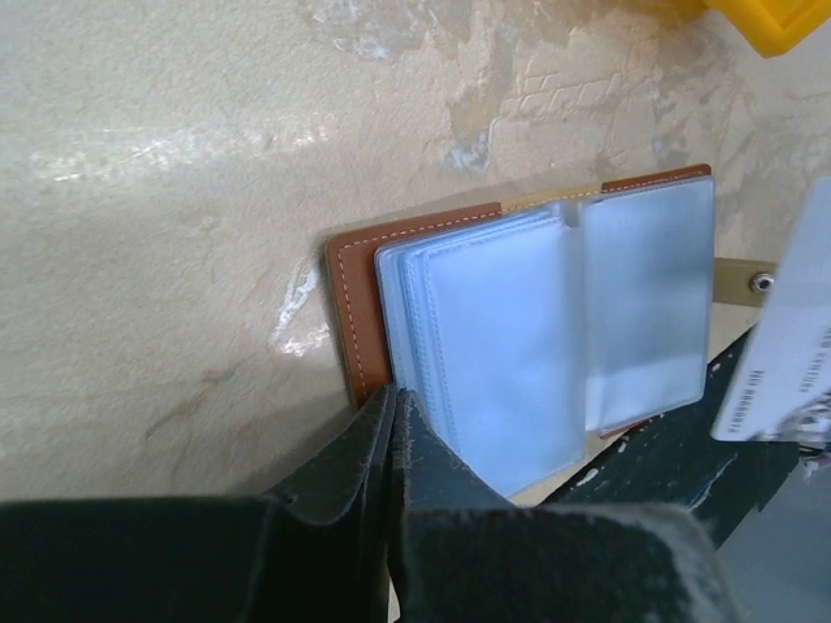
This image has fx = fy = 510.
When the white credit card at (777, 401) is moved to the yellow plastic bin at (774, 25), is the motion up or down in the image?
up

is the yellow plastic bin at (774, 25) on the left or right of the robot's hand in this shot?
right

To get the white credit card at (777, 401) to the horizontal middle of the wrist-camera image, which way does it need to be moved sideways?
left

